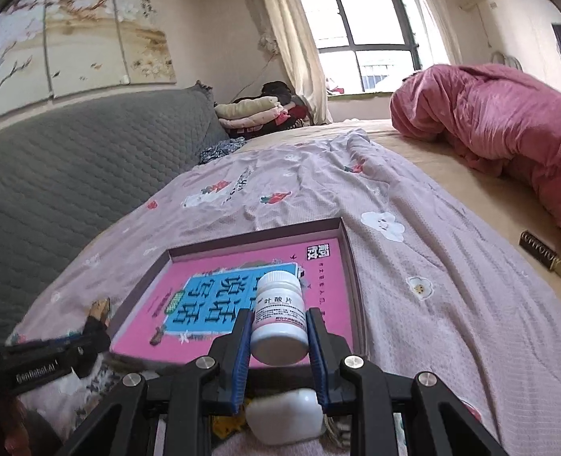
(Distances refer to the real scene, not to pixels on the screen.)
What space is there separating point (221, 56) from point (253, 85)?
57.7 cm

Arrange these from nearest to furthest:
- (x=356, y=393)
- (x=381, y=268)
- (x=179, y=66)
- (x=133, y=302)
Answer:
(x=356, y=393), (x=381, y=268), (x=133, y=302), (x=179, y=66)

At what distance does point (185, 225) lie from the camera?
0.57 metres

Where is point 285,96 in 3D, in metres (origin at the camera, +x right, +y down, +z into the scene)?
(0.055, -1.377, 2.309)

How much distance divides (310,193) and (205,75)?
7.795ft

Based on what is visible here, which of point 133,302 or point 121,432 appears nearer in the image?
point 121,432

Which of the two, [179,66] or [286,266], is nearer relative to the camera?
[286,266]

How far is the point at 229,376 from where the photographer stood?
0.07 m

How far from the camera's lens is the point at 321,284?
0.28 meters

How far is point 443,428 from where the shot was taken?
0.04 meters

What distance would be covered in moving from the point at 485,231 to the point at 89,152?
1.19 meters

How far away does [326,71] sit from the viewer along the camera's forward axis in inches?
116.67

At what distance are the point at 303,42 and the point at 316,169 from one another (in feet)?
7.74

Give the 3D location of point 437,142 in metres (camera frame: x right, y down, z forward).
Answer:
(0.610, -0.353, 0.783)

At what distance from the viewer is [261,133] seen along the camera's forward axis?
6.227ft

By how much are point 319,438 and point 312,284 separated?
17.4 centimetres

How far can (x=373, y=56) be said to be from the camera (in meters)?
2.75

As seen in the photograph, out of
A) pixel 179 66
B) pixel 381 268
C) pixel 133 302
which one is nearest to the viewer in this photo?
pixel 381 268

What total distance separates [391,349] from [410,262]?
5.04 inches

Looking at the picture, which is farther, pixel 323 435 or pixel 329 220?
pixel 329 220

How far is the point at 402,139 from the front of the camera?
90.0cm

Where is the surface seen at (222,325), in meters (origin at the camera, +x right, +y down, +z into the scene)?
(-0.065, 0.107, 0.251)

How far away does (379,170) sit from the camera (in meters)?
0.51
